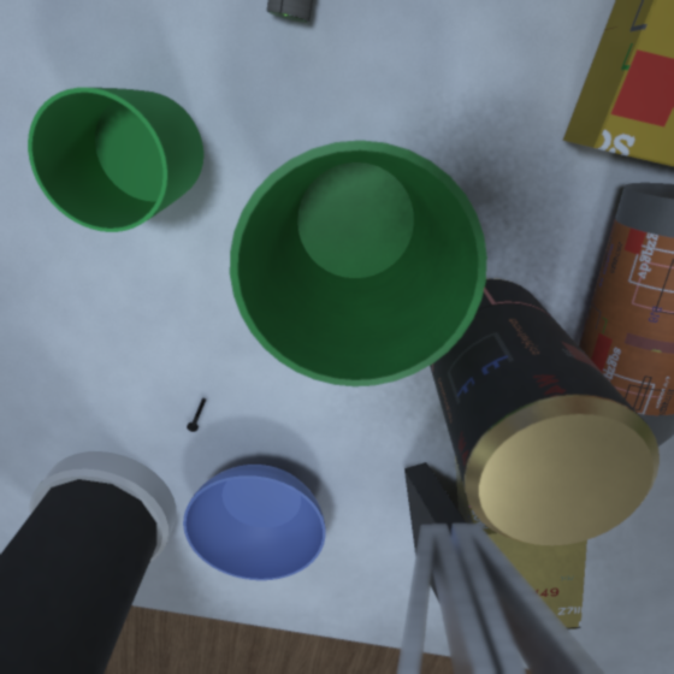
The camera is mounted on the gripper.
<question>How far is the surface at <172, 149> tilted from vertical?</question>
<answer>0 degrees</answer>
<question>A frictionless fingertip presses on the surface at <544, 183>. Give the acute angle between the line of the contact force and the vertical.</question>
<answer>0 degrees</answer>
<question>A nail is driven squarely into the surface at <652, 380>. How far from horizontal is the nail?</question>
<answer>77 degrees</answer>
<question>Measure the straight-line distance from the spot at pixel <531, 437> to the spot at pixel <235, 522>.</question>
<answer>23.8 cm</answer>
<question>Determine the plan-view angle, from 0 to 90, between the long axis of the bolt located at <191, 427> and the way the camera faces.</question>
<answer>22 degrees</answer>
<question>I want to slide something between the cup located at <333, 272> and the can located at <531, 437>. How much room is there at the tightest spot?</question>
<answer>1.6 cm</answer>
